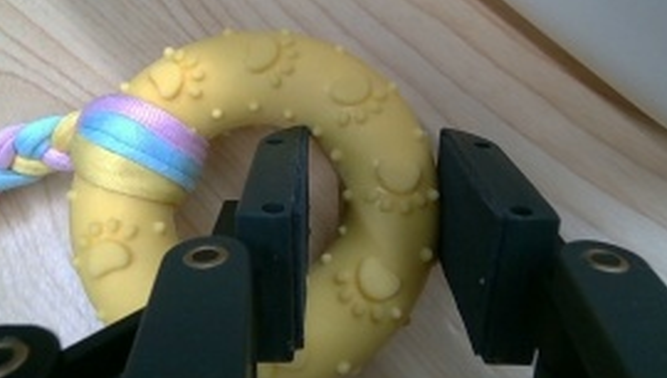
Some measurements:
Estimate the distance that separates the point at column 60, row 302 and the point at column 559, row 139.
A. 5 cm B. 8 cm C. 12 cm
Answer: C
Estimate the distance that separates the point at column 468, row 92 and the point at column 146, row 63.
A. 1 cm B. 8 cm C. 4 cm D. 2 cm
Answer: B
Estimate the distance that separates the point at column 571, row 213 and the point at column 58, row 134.
A. 23 cm B. 11 cm
Answer: B
Find the distance between the point at column 571, row 213 and the camera.
A. 22 cm B. 12 cm
Answer: B
Can you tell how far the point at column 58, row 134 is from the camera?
A. 11 cm B. 7 cm
Answer: A
Let me know the depth of the point at column 468, row 92.
A. 25 cm B. 13 cm
Answer: B
